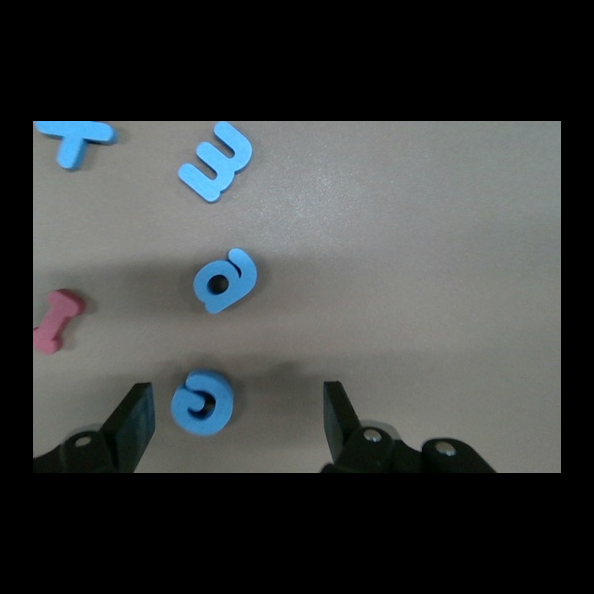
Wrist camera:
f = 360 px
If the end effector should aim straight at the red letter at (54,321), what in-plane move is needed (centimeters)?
9.5 left; 2.7 up
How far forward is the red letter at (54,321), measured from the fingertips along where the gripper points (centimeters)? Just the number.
2.5
